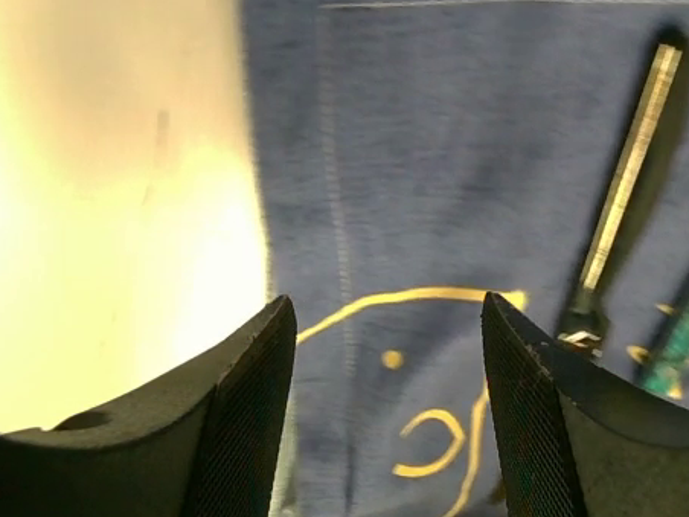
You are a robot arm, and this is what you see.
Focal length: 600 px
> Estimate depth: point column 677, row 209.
17.8 cm
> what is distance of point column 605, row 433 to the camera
6.3 cm
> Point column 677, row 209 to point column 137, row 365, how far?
18.9 cm
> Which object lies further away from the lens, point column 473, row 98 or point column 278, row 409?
point column 473, row 98
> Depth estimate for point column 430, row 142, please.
16.4 cm
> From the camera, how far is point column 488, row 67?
15.0 cm
